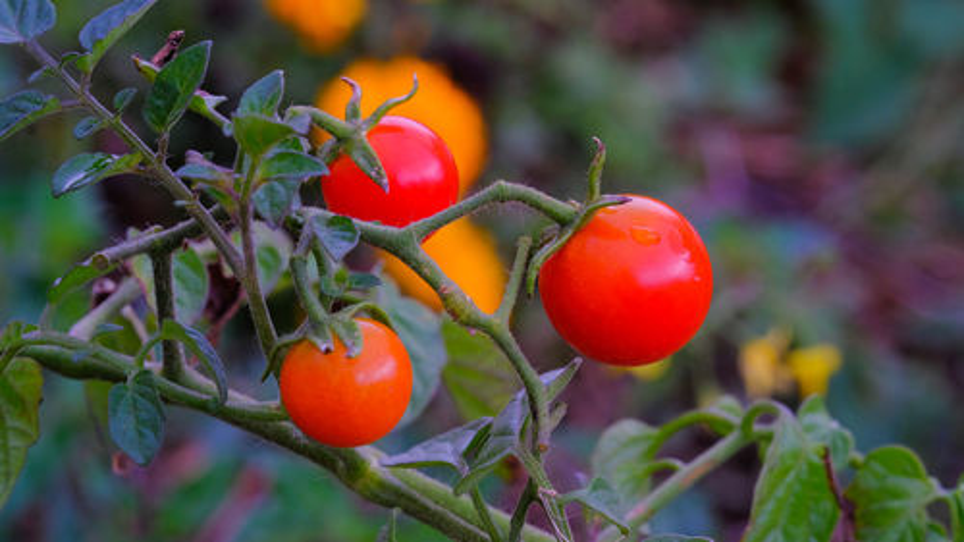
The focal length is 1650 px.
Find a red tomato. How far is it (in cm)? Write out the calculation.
Pixel: (629, 284)
Opposite edges: (558, 330), (698, 236)
Apparent size = sqrt((698 - 558)^2 + (330 - 236)^2) = 169 px
Actual size ≈ 2.7 cm
Depth = focal length * actual size / apparent size = 1650 * 2.7 / 169 = 26.4 cm
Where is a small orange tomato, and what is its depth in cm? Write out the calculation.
Pixel: (348, 388)
Opposite edges: (286, 407), (411, 367)
Apparent size = sqrt((411 - 286)^2 + (407 - 367)^2) = 131 px
Actual size ≈ 2.0 cm
Depth = focal length * actual size / apparent size = 1650 * 2.0 / 131 = 25.2 cm
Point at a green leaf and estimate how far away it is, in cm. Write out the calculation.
Pixel: (415, 344)
Opposite edges: (392, 284), (427, 406)
Apparent size = sqrt((427 - 392)^2 + (406 - 284)^2) = 127 px
Actual size ≈ 2.5 cm
Depth = focal length * actual size / apparent size = 1650 * 2.5 / 127 = 32.5 cm
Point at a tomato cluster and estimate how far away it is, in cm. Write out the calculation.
Pixel: (581, 286)
Opposite edges: (288, 355), (708, 255)
Apparent size = sqrt((708 - 288)^2 + (355 - 255)^2) = 432 px
Actual size ≈ 6.8 cm
Depth = focal length * actual size / apparent size = 1650 * 6.8 / 432 = 26.0 cm
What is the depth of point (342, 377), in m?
0.245
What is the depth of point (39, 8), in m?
0.255
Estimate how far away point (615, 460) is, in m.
0.332
